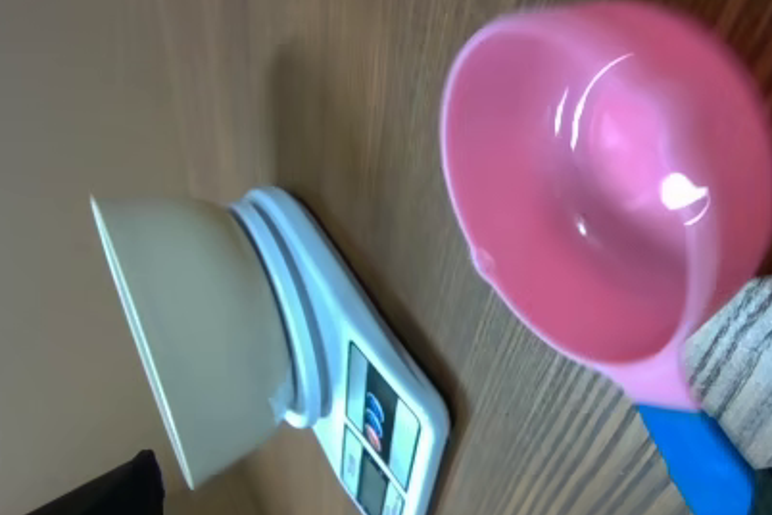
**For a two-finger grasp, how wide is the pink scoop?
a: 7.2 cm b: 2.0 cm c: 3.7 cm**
a

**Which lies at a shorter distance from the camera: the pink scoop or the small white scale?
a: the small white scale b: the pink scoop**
b

